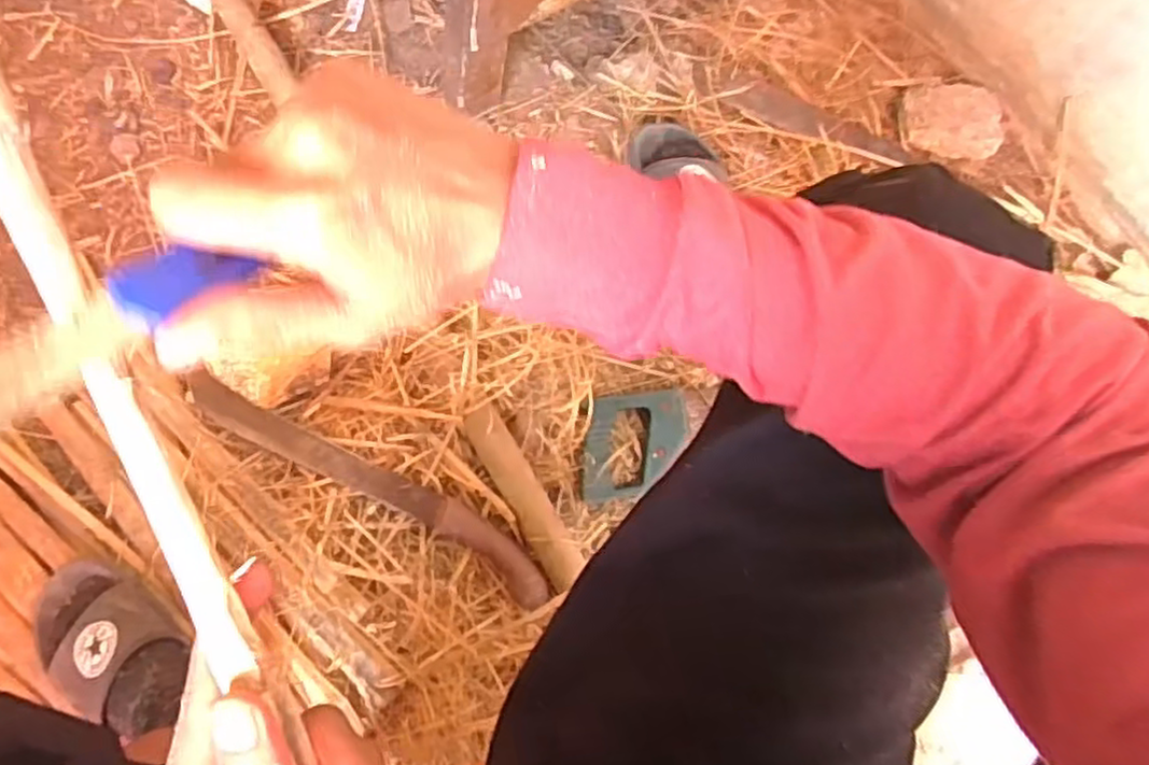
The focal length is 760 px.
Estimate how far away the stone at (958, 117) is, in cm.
87.9
